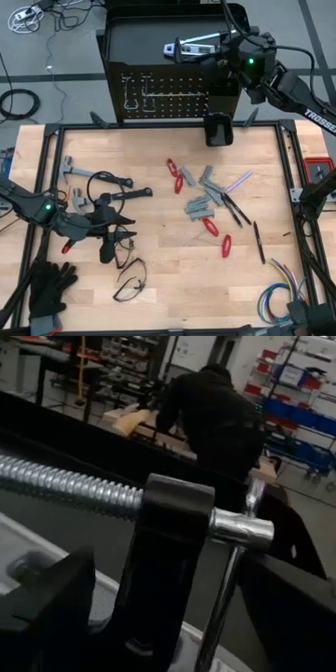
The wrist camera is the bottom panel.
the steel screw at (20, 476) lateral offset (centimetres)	4.5 to the left
